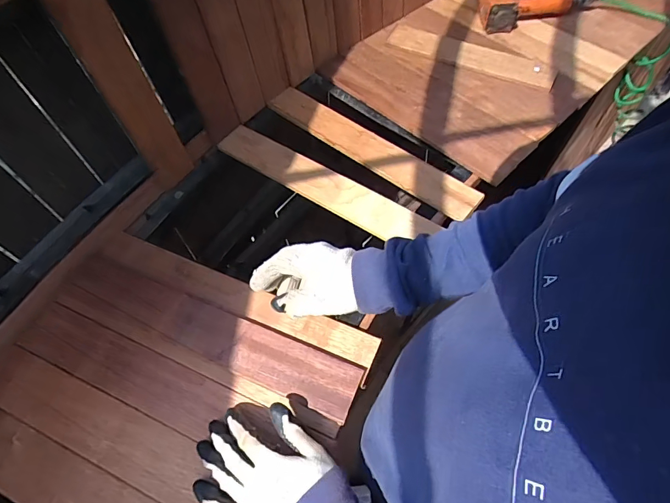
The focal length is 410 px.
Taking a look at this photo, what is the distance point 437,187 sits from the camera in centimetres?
65.8

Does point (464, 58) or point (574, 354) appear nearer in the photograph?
point (574, 354)

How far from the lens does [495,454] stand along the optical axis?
22.5 centimetres

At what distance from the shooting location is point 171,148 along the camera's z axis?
0.641 metres

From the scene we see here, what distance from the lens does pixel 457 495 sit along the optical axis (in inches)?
9.58

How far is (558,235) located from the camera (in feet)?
0.858

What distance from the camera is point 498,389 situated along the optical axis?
0.252 m

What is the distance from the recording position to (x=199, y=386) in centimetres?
49.9

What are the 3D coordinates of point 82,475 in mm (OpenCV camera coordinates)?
(-275, 244, 450)

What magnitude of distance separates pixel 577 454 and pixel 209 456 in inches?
14.78

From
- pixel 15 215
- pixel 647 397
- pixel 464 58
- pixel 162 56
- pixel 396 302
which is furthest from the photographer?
pixel 464 58

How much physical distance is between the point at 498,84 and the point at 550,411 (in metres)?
0.726

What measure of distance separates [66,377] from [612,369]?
0.564 metres

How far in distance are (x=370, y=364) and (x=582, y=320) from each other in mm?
319

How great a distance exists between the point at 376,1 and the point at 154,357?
834 mm

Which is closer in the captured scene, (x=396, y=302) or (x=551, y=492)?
(x=551, y=492)

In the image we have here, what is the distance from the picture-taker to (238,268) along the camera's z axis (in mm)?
889

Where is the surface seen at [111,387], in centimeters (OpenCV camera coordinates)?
(-27.0, 16.4, 49.9)

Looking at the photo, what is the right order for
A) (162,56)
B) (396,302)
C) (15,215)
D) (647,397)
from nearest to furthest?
(647,397) → (396,302) → (15,215) → (162,56)

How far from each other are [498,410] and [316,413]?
0.279 meters

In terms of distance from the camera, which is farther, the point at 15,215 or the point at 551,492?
the point at 15,215

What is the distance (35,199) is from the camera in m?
0.563

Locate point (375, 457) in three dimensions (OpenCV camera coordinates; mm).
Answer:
(41, 211, 424)
